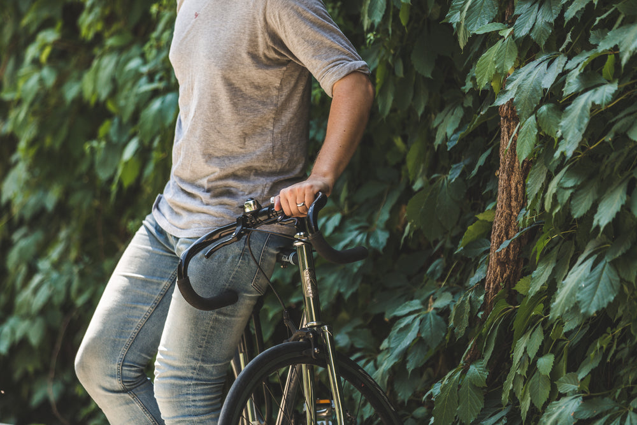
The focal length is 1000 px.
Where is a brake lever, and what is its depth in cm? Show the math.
Location: (230, 239)
Opposite edges: (206, 258), (245, 222)
Span in the image = sqrt((245 - 206)^2 + (258 - 222)^2) = 53 px
Real span ≈ 11.0 cm
Distance from the camera = focal length * real span / span in the image = 1000 * 11.0 / 53 = 207.5 cm
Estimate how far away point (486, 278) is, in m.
2.385
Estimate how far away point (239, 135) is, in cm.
222.8
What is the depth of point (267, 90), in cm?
223.8
